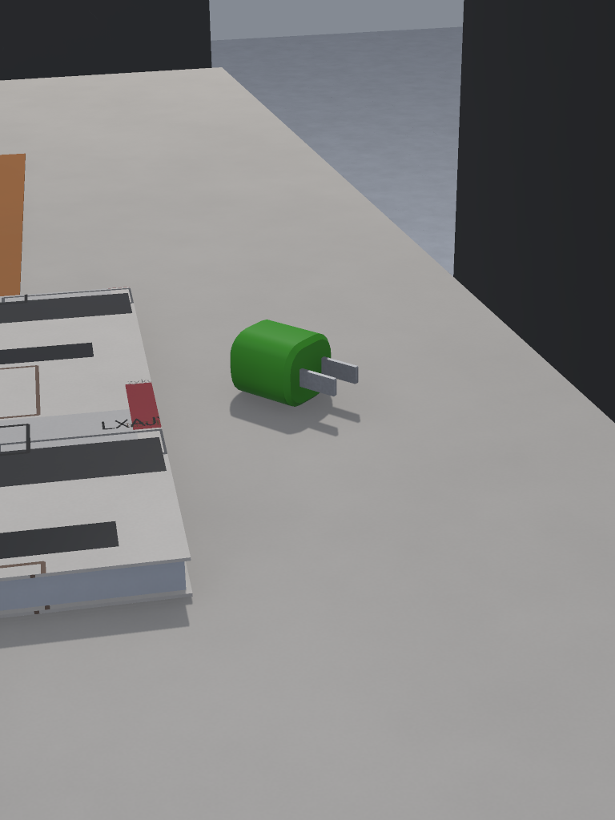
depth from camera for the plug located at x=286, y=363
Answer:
Around 45.2 cm
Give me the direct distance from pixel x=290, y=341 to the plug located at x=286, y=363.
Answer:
Around 0.9 cm
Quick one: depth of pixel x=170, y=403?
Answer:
Around 46.8 cm
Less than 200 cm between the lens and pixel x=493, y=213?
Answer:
Yep
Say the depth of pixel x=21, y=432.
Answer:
Around 41.8 cm
